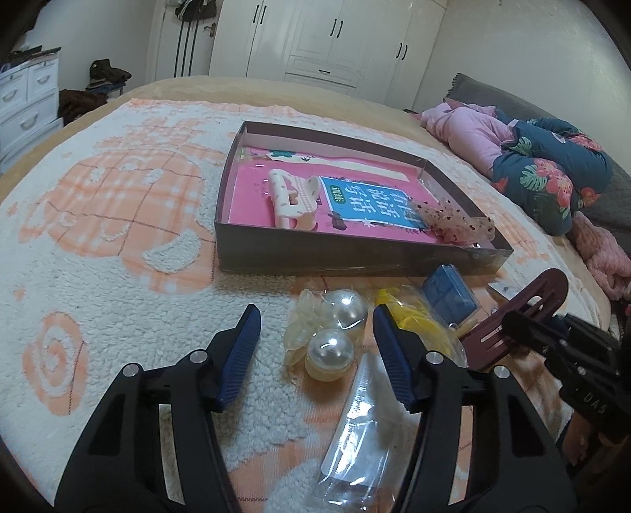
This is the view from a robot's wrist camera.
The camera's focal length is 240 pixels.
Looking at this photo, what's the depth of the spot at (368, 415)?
0.089 m
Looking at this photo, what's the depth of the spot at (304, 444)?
0.083 m
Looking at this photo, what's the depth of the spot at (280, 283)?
0.155 m
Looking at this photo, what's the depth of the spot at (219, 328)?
0.119 m
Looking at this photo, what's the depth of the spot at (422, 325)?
0.128 m
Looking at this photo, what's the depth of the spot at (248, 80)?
1.068 m
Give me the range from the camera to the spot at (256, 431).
0.084 m
